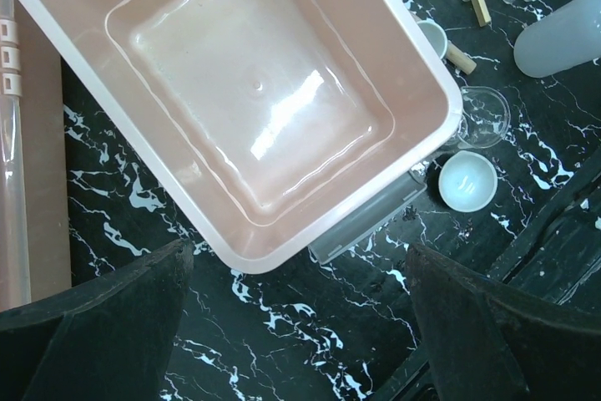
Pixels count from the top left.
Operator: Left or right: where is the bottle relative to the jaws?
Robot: right
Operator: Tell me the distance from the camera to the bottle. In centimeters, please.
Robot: 30.9 centimeters
